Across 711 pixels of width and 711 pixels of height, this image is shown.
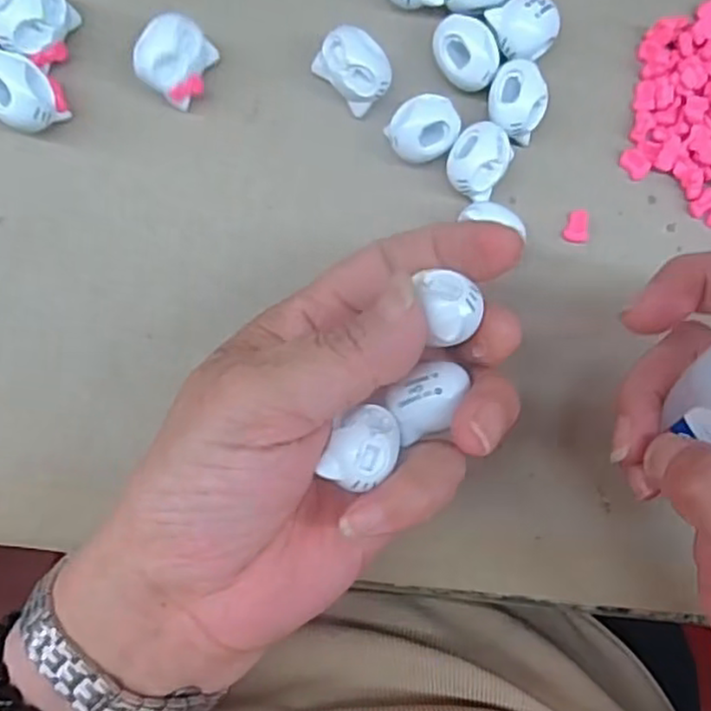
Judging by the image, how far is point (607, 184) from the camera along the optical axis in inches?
10.50

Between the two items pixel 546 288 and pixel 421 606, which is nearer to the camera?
pixel 546 288

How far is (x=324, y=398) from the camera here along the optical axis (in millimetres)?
186

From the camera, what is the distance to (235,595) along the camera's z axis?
191mm

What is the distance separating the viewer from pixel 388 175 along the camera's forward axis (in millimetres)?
266

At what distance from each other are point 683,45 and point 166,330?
8.74 inches

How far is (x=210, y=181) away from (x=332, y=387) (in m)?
0.116

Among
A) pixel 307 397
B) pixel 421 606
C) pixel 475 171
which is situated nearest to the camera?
pixel 307 397

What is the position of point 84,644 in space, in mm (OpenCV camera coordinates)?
(-75, 81, 198)

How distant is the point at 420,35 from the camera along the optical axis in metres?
0.269

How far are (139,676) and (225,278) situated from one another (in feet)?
0.448

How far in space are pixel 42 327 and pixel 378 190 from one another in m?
0.131

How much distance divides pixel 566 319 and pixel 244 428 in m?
0.144

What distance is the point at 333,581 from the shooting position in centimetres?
20.2

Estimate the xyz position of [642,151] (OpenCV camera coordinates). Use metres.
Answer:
(0.111, -0.078, 0.261)

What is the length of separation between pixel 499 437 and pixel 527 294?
0.311 feet

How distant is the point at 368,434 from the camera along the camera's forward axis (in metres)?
0.194

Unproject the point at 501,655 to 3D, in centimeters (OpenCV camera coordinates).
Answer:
(6.5, 13.3, 29.1)

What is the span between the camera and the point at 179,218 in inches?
10.46

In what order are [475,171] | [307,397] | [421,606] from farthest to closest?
[421,606] → [475,171] → [307,397]

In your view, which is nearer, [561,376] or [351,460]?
[351,460]

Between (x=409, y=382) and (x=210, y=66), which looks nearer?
(x=409, y=382)

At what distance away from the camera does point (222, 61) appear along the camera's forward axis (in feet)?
0.884
